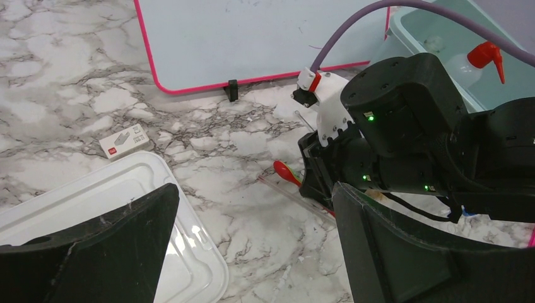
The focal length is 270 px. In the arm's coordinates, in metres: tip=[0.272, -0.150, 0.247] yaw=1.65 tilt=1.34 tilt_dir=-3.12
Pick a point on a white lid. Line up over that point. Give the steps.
White lid: pixel (194, 277)
Spot straight below the gripper: (220, 247)
Gap right in the picture ≈ -0.028 m
Gap up in the picture ≈ -0.037 m
Picture right, in the arm's axes = (cos(yaw), sin(yaw)) = (cos(1.65), sin(1.65)) = (-0.079, 0.997)
Picture up, in the arm's axes = (-sin(yaw), cos(yaw)) = (-0.997, -0.079)
Move = gap right × picture right + gap up × picture up = -0.028 × (-0.079, 0.997) + (-0.037) × (-0.997, -0.079) = (0.039, -0.025) m
Goal = tip + move = (0.272, -0.150) + (0.039, -0.025) = (0.311, -0.175) m
Length of the move = √(0.039² + (-0.025)²) = 0.046 m
Lined up before the move (within 0.02 m)? 0.046 ≥ 0.02, so no
